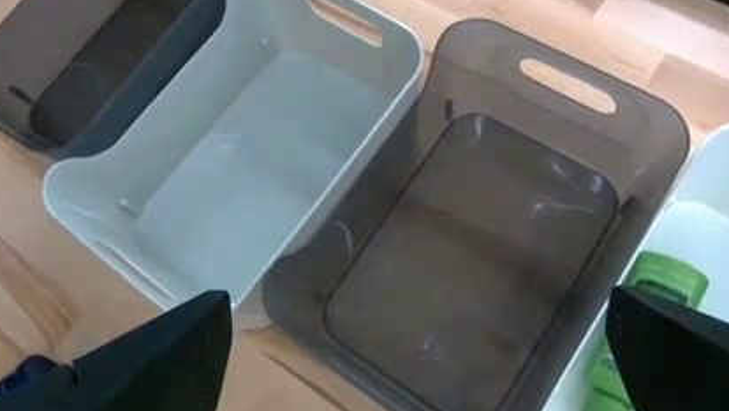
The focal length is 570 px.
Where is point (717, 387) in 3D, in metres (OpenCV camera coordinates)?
(0.048, 0.025, 0.076)

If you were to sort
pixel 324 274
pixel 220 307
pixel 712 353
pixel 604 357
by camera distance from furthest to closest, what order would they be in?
1. pixel 324 274
2. pixel 604 357
3. pixel 220 307
4. pixel 712 353

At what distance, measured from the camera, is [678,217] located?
1.087ft

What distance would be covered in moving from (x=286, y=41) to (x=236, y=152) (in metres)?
0.09

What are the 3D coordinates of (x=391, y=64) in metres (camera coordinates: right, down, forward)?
(0.017, -0.086, 0.355)

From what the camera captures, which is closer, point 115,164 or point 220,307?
point 220,307

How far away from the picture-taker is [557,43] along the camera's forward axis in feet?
1.29

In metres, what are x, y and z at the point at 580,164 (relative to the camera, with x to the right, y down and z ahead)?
(0.134, -0.025, 0.354)

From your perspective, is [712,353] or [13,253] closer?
[712,353]

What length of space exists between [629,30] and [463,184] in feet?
0.52

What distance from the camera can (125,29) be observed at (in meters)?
0.45

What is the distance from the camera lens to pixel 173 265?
0.37 metres

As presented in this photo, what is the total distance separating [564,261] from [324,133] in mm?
175

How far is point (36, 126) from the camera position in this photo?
42.8cm

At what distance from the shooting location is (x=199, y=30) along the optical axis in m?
0.36

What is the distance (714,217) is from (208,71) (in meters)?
0.32

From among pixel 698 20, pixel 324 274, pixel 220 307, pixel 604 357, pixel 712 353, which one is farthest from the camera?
pixel 698 20

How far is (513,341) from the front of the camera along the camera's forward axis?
1.057ft

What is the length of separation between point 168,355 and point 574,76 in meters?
0.27

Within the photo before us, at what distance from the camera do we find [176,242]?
1.230ft

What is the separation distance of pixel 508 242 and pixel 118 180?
0.24 meters

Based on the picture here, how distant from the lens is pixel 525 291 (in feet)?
1.09

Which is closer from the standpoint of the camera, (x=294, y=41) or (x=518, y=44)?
(x=518, y=44)
